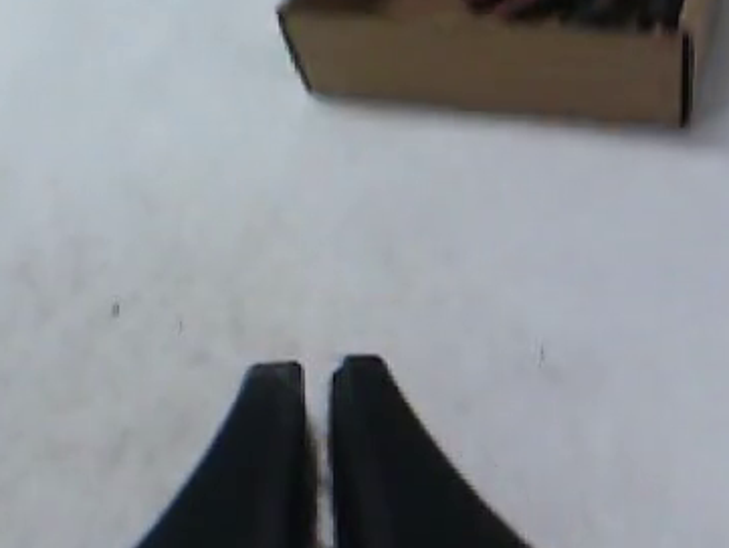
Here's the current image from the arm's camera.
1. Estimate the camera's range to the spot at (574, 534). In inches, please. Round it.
11 inches
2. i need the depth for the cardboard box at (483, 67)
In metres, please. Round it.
0.36 metres
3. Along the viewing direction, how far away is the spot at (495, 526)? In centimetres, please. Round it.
9 centimetres
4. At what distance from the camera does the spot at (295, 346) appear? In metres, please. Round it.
0.33 metres
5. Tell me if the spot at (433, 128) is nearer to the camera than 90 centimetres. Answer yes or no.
yes
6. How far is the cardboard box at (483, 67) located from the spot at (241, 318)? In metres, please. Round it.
0.13 metres
